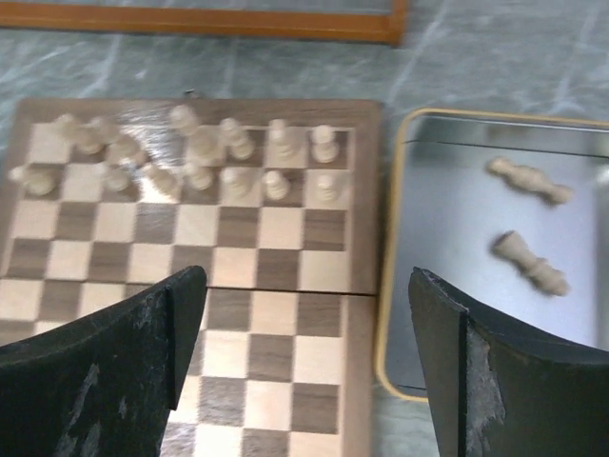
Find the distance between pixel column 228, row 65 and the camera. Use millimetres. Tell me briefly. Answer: I'd say 355 mm.
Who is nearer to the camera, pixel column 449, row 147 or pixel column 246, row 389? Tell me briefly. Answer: Should be pixel column 246, row 389.
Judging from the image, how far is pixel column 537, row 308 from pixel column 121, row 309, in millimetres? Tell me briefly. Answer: Roughly 280 mm.
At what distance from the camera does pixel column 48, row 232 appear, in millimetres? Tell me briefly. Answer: 311 mm.
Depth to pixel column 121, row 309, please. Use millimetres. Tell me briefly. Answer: Somewhere near 106 mm.
